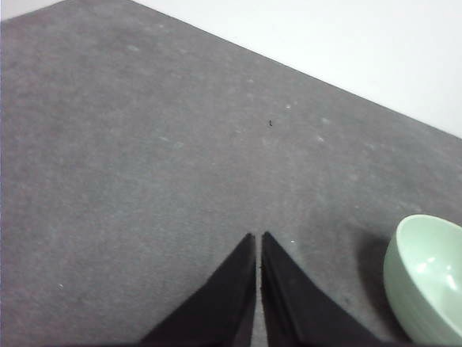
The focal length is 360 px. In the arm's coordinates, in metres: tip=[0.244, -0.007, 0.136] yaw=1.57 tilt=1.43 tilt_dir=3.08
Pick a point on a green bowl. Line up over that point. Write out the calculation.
Green bowl: at (445, 276)
Spot straight below the gripper: below the picture
Offset right in the picture ≈ 0.221 m
Offset up in the picture ≈ 0.141 m
Picture right, in the arm's axes = (cos(yaw), sin(yaw)) = (cos(1.57), sin(1.57)) = (0.001, 1.000)
Picture up, in the arm's axes = (-sin(yaw), cos(yaw)) = (-1.000, 0.001)
Move = offset right × picture right + offset up × picture up = 0.221 × (0.001, 1.000) + 0.141 × (-1.000, 0.001) = (-0.141, 0.221) m
Goal = tip + move = (0.244, -0.007) + (-0.141, 0.221) = (0.103, 0.214) m
Length of the move = √((-0.141)² + 0.221²) = 0.262 m
Lined up before the move (within 0.02 m)? 0.262 ≥ 0.02, so no
